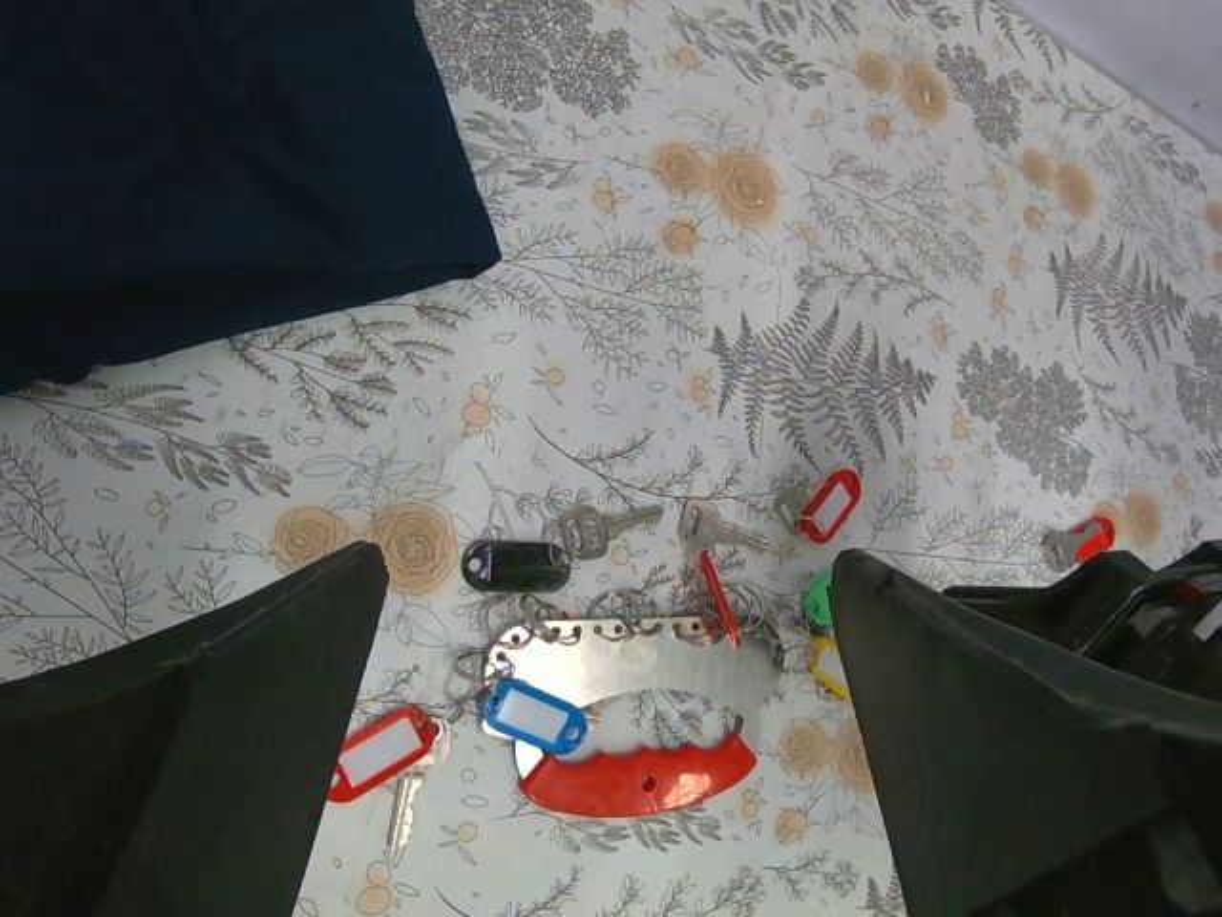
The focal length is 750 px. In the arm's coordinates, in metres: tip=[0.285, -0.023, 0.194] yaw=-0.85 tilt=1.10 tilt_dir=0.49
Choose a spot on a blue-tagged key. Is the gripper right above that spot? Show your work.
Blue-tagged key: pixel (520, 711)
Where the gripper would land: (427, 579)
Error right in the image ≈ 0.039 m
Error up in the image ≈ -0.056 m
Image right, in the arm's axes = (cos(yaw), sin(yaw)) = (cos(-0.85), sin(-0.85)) = (0.660, -0.751)
Image up, in the arm's axes = (-sin(yaw), cos(yaw)) = (0.751, 0.660)
Move = error right × image right + error up × image up = 0.039 × (0.660, -0.751) + (-0.056) × (0.751, 0.660) = (-0.016, -0.066) m
New position = tip + move = (0.285, -0.023) + (-0.016, -0.066) = (0.269, -0.089) m
Distance to move = √((-0.016)² + (-0.066)²) = 0.068 m
Lined up (within 0.02 m)? 0.068 ≥ 0.02, so no
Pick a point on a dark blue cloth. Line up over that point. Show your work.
Dark blue cloth: pixel (226, 167)
Where the gripper would land: (427, 579)
Error right in the image ≈ -0.088 m
Error up in the image ≈ 0.150 m
Image right, in the arm's axes = (cos(yaw), sin(yaw)) = (cos(-0.85), sin(-0.85)) = (0.660, -0.751)
Image up, in the arm's axes = (-sin(yaw), cos(yaw)) = (0.751, 0.660)
Move = error right × image right + error up × image up = -0.088 × (0.660, -0.751) + 0.150 × (0.751, 0.660) = (0.055, 0.165) m
New position = tip + move = (0.285, -0.023) + (0.055, 0.165) = (0.340, 0.142) m
Distance to move = √(0.055² + 0.165²) = 0.174 m
Already lined up (within 0.02 m)? 0.174 ≥ 0.02, so no
